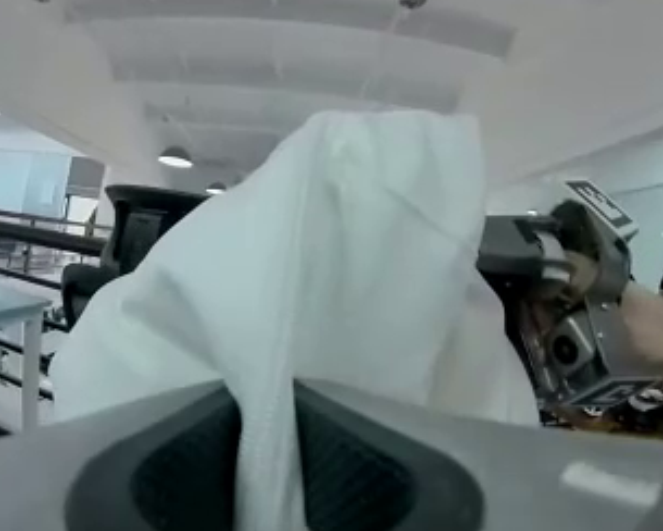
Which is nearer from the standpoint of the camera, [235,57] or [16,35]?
[16,35]

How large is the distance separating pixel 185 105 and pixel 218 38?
1843mm

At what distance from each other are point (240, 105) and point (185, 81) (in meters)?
0.980

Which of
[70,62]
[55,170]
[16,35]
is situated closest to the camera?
[16,35]

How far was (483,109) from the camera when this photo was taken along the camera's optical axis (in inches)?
158.59

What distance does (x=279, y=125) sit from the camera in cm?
538.0

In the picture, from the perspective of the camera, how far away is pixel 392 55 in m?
3.588

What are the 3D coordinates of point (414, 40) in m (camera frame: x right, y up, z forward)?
(1.041, 2.476, 3.228)

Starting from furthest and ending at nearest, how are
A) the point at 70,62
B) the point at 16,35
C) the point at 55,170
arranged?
the point at 55,170 → the point at 70,62 → the point at 16,35

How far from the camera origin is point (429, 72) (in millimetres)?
3895

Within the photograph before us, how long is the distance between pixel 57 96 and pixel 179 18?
1.978 metres

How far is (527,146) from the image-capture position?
321.2cm

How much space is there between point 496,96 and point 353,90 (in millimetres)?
1998

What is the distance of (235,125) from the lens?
534.4cm

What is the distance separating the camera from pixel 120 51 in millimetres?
3407

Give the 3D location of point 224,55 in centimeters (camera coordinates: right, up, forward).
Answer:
(-135.2, 284.2, 370.5)

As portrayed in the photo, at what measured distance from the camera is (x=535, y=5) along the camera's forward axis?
2.417m

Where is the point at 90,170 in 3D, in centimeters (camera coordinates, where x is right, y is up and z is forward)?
(-454.3, 172.3, 496.5)

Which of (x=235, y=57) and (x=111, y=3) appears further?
(x=235, y=57)

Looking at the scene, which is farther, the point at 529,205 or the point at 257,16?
the point at 529,205

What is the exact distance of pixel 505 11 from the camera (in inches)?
102.93

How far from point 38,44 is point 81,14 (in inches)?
26.87

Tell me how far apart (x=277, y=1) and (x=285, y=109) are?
2175mm
